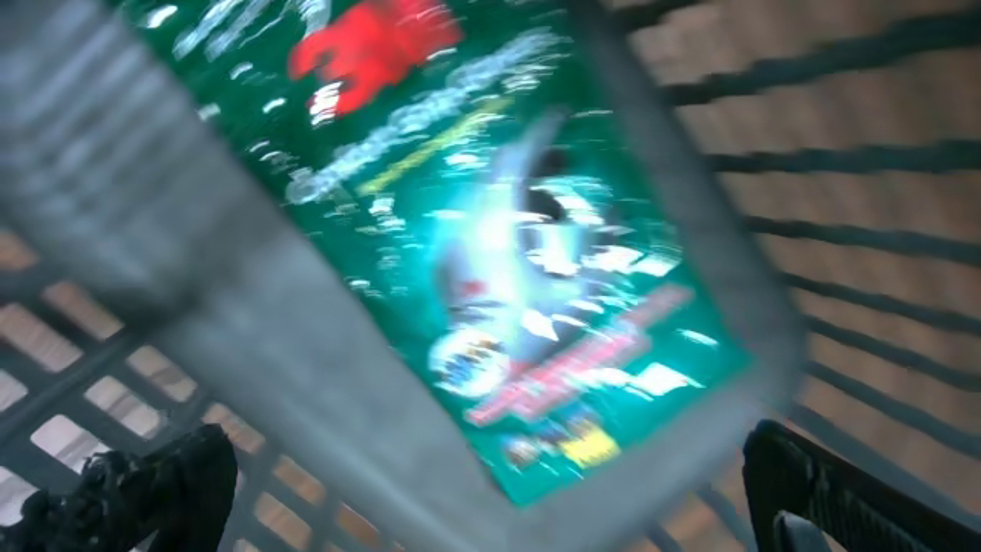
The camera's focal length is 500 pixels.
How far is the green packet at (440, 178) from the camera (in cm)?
20.2
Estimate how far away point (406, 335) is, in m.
0.22
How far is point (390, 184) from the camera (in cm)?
19.9
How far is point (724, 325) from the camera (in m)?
0.23
